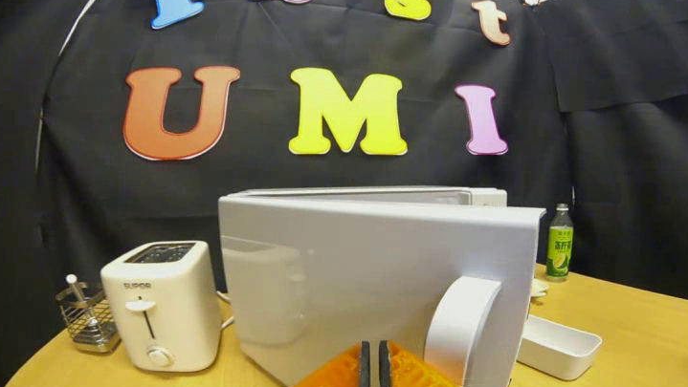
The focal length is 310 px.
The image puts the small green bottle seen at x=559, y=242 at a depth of fifty-eight centimetres.
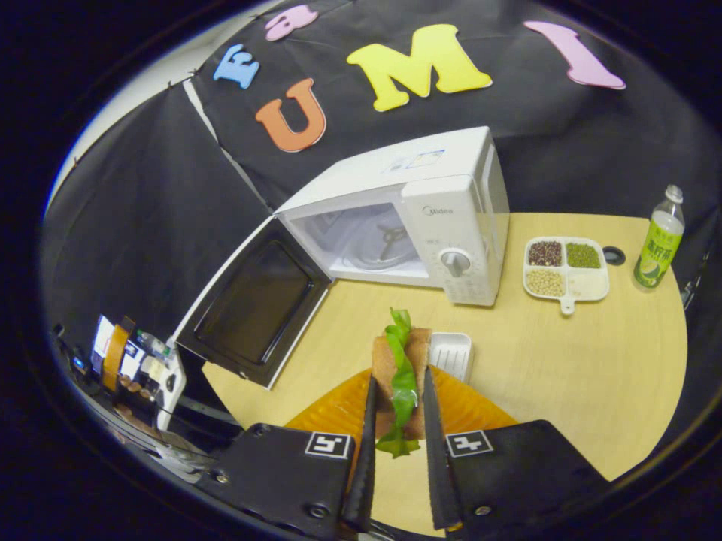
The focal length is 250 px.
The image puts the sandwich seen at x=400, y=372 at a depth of twelve centimetres.
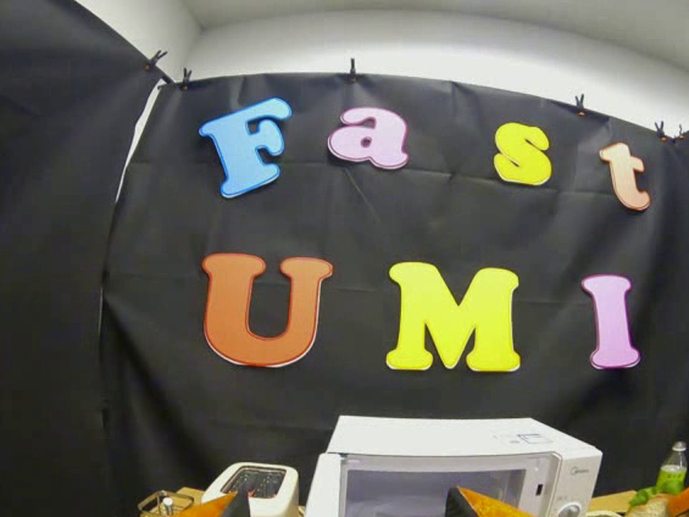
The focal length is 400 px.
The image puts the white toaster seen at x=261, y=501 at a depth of forty-three centimetres.
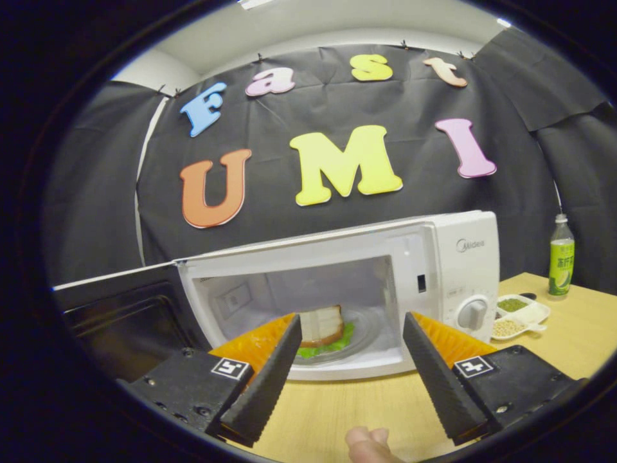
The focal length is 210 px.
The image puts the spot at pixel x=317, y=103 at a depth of sixty-seven centimetres.
